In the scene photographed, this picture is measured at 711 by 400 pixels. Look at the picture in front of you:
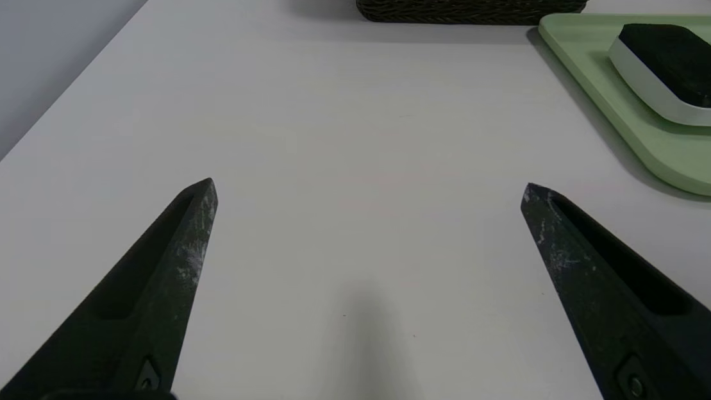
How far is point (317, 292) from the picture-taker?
200mm

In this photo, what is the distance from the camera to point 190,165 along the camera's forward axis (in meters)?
0.26

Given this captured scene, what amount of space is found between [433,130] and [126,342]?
26.2cm

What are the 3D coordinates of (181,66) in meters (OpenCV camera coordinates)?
(-0.154, -0.118, 0.358)

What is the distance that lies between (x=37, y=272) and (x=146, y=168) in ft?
0.28

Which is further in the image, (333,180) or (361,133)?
(361,133)

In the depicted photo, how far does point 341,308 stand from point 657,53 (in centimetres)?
32.2

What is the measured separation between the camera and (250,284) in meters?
0.20

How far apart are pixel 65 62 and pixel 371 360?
14.21 inches

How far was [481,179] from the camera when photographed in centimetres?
26.4

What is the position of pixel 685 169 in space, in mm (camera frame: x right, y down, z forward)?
(214, -20, 276)

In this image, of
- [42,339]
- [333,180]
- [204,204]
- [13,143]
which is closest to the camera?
[204,204]

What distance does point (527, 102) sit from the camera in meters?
0.33

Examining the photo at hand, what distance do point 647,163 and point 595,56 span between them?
16.8cm

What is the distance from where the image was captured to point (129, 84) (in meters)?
0.33

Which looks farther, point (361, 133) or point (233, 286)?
point (361, 133)

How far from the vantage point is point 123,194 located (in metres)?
0.24

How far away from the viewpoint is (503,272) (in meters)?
0.21

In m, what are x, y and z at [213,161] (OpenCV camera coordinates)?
(-0.093, -0.025, 0.267)

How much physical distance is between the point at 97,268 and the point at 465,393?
18.6 centimetres

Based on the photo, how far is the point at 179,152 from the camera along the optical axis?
27.2cm

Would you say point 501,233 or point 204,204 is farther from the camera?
point 501,233

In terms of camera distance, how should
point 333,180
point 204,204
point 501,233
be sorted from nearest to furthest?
point 204,204, point 501,233, point 333,180
